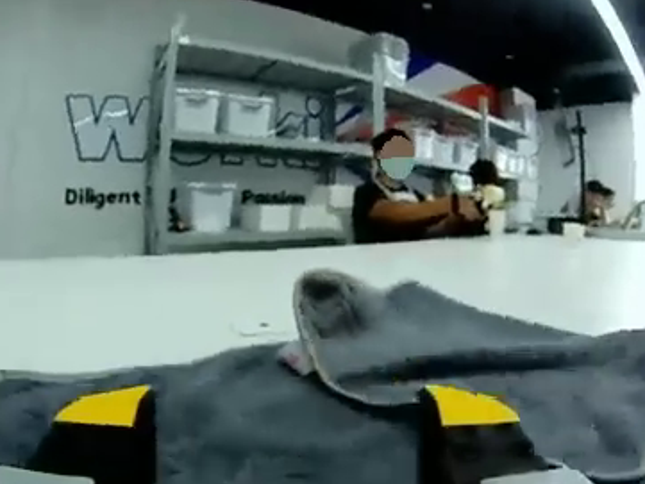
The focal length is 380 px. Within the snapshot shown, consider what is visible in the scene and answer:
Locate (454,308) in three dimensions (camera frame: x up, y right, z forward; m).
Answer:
(-0.072, 0.145, 0.393)

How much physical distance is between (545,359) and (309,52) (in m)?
3.300

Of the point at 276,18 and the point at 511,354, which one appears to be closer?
the point at 511,354

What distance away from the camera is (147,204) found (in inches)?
95.12

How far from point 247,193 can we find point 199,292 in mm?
2351

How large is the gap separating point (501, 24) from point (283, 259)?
12.166 ft

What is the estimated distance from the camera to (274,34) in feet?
9.279

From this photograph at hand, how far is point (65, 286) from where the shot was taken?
0.520m

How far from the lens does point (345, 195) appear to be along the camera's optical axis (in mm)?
2736

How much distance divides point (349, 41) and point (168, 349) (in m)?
3.609

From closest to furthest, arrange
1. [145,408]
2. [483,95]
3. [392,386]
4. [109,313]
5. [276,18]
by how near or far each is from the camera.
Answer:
[145,408] < [392,386] < [109,313] < [276,18] < [483,95]

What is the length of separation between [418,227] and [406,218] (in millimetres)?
67

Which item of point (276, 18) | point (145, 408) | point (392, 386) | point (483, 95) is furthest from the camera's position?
point (483, 95)

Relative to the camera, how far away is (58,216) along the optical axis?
2052mm

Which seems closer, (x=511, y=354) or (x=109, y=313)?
(x=511, y=354)

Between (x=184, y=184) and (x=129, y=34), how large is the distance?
1.216 meters

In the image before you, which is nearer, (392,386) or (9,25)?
(392,386)

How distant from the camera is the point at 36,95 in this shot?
1.834 meters

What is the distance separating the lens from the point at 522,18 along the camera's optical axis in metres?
2.944

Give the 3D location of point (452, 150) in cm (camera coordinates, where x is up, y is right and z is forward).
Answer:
(82.5, 122.0, 330.8)

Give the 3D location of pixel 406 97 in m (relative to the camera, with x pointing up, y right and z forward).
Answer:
(1.214, 0.734, 3.014)

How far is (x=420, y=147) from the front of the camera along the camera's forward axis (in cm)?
306.3

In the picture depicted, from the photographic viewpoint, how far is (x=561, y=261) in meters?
0.863
